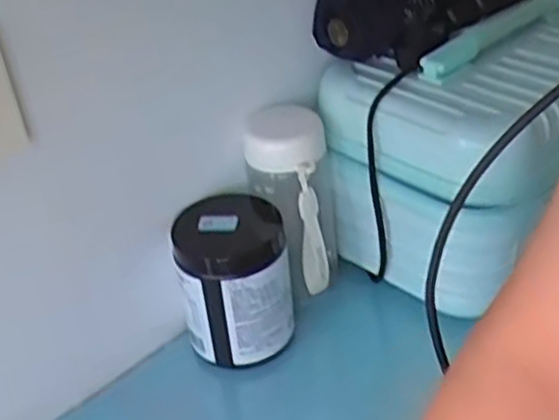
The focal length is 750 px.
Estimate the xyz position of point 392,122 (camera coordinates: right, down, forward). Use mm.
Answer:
(85, -66, 569)

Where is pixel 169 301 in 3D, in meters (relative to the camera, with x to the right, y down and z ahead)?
(-0.096, 0.081, 0.657)

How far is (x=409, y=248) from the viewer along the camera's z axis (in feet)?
2.019

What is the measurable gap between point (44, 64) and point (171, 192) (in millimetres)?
191

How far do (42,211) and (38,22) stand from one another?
0.167 metres

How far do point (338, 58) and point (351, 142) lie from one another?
6.8cm

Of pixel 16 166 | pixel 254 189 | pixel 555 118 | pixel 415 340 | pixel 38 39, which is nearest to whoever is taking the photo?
pixel 38 39

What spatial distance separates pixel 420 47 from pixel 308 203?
15.9 centimetres

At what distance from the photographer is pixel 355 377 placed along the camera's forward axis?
2.162ft

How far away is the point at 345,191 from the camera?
629 mm

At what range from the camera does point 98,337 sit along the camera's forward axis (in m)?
0.623

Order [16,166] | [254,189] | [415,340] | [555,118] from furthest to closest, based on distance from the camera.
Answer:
[415,340]
[254,189]
[555,118]
[16,166]

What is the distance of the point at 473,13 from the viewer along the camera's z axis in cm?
62.0

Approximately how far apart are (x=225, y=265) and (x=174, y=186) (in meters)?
0.090

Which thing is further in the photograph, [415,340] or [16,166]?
[415,340]

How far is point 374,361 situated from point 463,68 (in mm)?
263

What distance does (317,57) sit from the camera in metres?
0.642

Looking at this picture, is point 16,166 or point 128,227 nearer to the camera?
point 16,166

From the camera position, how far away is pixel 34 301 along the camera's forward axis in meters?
0.573

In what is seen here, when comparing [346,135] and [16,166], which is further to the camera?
[346,135]

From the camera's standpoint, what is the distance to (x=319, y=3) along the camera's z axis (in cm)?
60.8

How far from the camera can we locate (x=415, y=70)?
58.2 cm

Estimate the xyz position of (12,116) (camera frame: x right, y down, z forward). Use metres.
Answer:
(-0.168, -0.059, 0.473)
